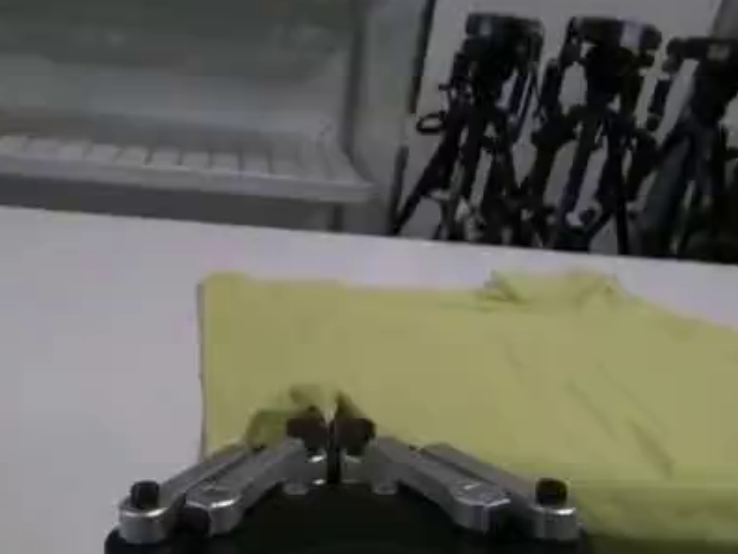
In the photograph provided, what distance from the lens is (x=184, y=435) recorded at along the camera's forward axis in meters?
0.346

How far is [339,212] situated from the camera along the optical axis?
1.441 m

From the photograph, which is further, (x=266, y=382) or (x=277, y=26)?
(x=277, y=26)

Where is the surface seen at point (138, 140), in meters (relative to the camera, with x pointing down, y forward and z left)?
(-0.283, 1.217, 0.477)

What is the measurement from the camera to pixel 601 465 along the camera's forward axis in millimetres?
385

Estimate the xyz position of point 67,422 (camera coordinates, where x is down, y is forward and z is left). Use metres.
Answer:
(0.084, 0.334, 0.174)

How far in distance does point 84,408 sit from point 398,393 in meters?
0.203

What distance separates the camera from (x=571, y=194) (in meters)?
1.462

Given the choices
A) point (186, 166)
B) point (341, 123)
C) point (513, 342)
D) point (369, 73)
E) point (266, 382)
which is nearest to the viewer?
point (266, 382)

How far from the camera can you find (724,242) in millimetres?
1441

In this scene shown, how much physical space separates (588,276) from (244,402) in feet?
1.459

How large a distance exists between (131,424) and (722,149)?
154.6 cm

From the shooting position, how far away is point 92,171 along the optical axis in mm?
1046

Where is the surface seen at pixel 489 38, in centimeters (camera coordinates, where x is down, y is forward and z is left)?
(-48.0, 127.0, -23.7)

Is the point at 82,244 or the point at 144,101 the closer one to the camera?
the point at 82,244

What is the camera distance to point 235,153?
124.8 cm

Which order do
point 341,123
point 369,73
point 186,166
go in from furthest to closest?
point 341,123 > point 369,73 > point 186,166

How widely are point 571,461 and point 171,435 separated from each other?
0.238 m

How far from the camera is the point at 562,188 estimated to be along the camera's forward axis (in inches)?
58.26

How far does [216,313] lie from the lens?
1.575 feet

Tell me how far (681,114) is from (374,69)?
78.0 centimetres

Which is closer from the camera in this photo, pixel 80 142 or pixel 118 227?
pixel 118 227

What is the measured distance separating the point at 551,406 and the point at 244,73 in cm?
119.5
